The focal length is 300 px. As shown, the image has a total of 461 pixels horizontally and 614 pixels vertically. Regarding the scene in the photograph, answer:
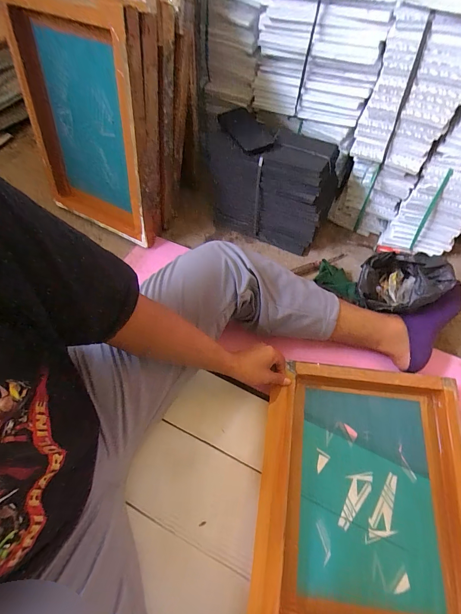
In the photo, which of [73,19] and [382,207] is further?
[382,207]

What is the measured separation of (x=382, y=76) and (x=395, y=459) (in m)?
0.729

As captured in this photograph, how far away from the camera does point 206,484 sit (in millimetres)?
563

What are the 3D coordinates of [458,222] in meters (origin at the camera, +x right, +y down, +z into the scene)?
(0.544, -0.198, 0.687)

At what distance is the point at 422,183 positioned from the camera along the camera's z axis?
65.8cm

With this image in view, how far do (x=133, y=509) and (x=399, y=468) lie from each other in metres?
0.512

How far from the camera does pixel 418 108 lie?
55.4 cm

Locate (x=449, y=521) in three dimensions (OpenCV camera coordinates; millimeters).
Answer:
(387, 379, 485)

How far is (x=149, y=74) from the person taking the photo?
638 mm

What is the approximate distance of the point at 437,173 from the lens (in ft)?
2.066

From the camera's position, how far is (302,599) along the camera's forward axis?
17.69 inches

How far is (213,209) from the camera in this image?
2.777ft

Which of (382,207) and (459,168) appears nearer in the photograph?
(459,168)

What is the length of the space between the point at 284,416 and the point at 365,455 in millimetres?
175

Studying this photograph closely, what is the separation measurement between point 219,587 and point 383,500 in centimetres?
32.6

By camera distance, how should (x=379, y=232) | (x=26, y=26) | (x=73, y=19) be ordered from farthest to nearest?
(x=379, y=232) → (x=26, y=26) → (x=73, y=19)

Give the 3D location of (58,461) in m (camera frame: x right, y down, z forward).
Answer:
(-0.193, 0.176, 0.337)

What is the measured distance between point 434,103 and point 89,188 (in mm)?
838

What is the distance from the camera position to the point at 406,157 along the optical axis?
631 mm

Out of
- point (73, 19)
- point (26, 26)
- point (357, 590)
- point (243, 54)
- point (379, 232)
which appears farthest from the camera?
point (379, 232)

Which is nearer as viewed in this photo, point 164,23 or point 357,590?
point 357,590

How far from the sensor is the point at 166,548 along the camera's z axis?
51.2cm

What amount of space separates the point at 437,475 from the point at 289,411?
0.971ft
